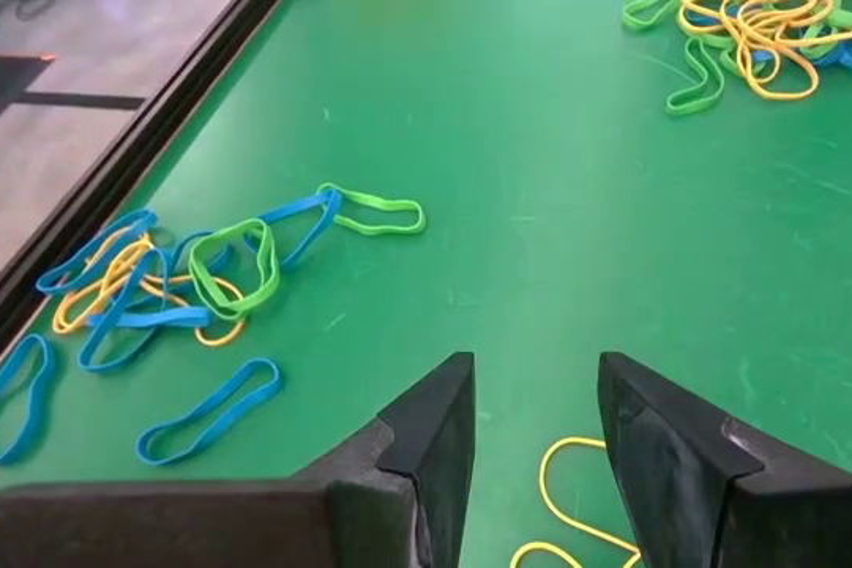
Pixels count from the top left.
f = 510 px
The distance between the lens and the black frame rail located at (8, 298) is 0.309m.
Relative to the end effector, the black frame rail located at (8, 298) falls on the left.
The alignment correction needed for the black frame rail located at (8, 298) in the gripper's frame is 0.305m left and 0.056m down.
